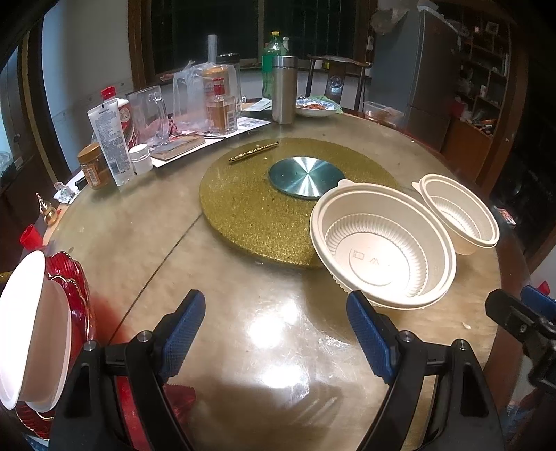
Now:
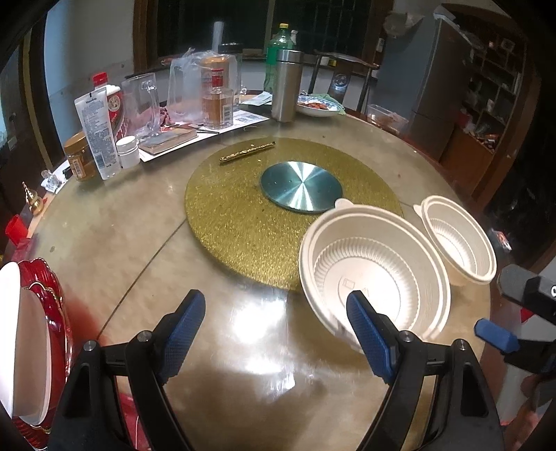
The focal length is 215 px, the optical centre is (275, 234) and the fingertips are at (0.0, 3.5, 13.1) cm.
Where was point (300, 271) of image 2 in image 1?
[313, 242]
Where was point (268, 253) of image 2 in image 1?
[281, 234]
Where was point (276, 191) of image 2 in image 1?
[283, 183]
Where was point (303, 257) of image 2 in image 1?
[314, 229]
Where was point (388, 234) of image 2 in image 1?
[391, 209]
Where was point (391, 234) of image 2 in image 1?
[394, 208]
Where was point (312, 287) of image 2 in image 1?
[326, 252]
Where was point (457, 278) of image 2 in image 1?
[462, 245]
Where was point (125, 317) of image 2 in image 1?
[146, 306]
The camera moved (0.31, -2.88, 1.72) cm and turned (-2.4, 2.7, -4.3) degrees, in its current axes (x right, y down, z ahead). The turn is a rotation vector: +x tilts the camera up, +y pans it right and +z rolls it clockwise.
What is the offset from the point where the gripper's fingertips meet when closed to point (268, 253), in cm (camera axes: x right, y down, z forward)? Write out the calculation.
Match in image 1: (281, 234)
Lens distortion: small
With the camera's turn undone = (281, 234) rotated by (2.4, -2.7, 4.3) degrees = (271, 225)
Parallax in y = 225 - 253 = -28 px
Pixels from centre = 225 - 234 = -9 px
Depth = (focal length × move down - pixels from centre × move ahead) / parallax = (215 × (-2.88) - (-9) × 1.72) / (-28) = (-619.2 - (-15.48)) / (-28) = -603.72 / (-28) = 21.6 cm
Right of the camera = (x - centre x) × depth / focal length = (268 - 275) × 21.6 / 215 = -0.7 cm
Down from the camera = (y - centre y) × depth / focal length = (253 - 234) × 21.6 / 215 = 1.9 cm
Offset = (right, down, depth) - fingertips = (-0.7, 1.9, 21.6) - (0.0, 3.5, 13.1) = (-0.7, -1.6, 8.5) cm
Would closing now pinch that exact spot? no
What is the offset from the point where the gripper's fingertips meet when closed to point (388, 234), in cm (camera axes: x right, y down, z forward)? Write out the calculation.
Match in image 1: (391, 209)
Lens distortion: too large to triangulate
Estimated depth ≈ 20.3 cm
Right of the camera ≈ 11.8 cm
Down from the camera ≈ 0.0 cm
Offset = (right, down, depth) - fingertips = (11.8, 0.0, 20.3) - (0.0, 3.5, 13.1) = (11.8, -3.5, 7.2) cm
Would closing now pinch that exact spot? no
